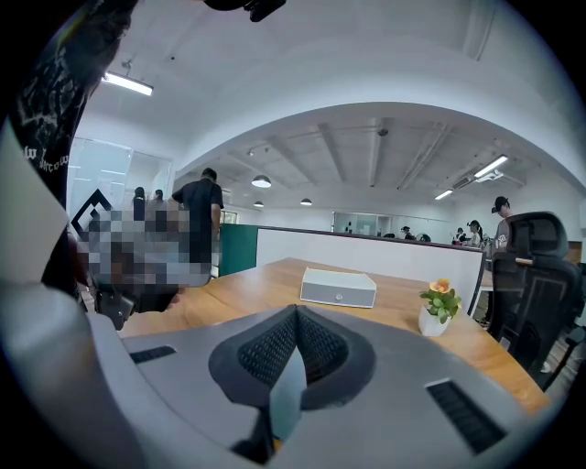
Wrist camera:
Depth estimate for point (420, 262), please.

0.7 m.

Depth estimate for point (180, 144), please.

2.1 m.

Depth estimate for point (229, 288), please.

0.5 m.

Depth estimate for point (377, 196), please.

4.8 m.

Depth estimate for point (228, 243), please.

1.6 m.

